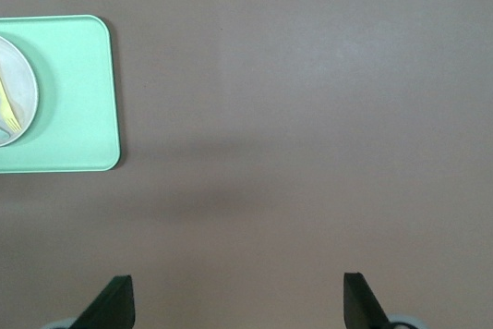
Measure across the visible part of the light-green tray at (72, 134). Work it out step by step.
Actual size: about 26.8 cm
Opposite edges: (39, 17), (42, 171)
Apparent size = sqrt((42 - 39)^2 + (171 - 17)^2) = 154 px
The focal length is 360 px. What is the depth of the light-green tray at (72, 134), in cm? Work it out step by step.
Depth = focal length * actual size / apparent size = 360 * 26.8 / 154 = 62.6 cm
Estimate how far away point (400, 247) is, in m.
0.65
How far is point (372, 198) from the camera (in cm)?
63.3
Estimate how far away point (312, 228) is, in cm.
64.6
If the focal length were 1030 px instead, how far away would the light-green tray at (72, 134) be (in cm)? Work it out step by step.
Depth = focal length * actual size / apparent size = 1030 * 26.8 / 154 = 179.2 cm
